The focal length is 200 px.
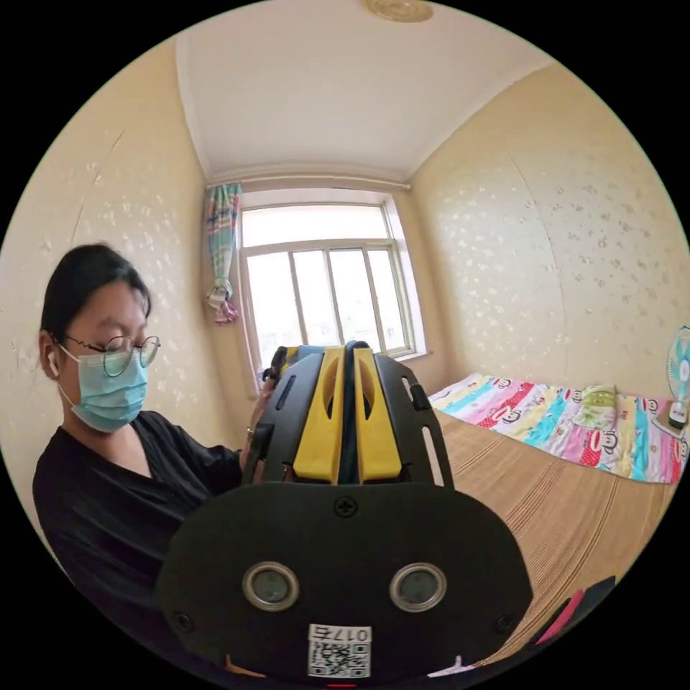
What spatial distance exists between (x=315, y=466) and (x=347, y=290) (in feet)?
7.452

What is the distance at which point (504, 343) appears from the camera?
156.9cm

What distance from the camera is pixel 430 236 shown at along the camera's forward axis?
210.3 centimetres

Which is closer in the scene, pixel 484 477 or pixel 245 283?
pixel 484 477

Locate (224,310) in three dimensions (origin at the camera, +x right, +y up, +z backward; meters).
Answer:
(-1.053, 0.365, -1.530)

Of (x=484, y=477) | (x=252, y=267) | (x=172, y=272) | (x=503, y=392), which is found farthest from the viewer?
(x=252, y=267)

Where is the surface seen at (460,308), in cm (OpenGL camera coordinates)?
(125.4, 48.9, -201.0)

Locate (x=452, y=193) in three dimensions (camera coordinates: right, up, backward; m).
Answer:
(1.125, 1.698, -1.587)

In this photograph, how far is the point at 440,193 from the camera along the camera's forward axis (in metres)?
1.720

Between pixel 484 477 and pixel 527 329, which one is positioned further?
pixel 527 329

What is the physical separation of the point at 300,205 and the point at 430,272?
177.1 centimetres

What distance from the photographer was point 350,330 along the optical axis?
7.253ft

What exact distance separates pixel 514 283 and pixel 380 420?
2010mm

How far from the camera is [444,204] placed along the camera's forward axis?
173.9 cm

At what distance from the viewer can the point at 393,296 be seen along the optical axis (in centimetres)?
239.8

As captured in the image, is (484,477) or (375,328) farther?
(375,328)

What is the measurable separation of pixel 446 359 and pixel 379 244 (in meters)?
1.655

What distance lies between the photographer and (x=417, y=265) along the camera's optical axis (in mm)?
2190

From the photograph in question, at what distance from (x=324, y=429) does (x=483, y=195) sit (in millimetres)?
2309

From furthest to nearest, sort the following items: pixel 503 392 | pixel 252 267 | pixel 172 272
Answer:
pixel 252 267
pixel 503 392
pixel 172 272

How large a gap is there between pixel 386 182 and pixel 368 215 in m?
0.499

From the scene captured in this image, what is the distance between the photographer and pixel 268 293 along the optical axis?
1.940 metres

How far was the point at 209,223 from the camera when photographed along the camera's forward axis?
1.428 m
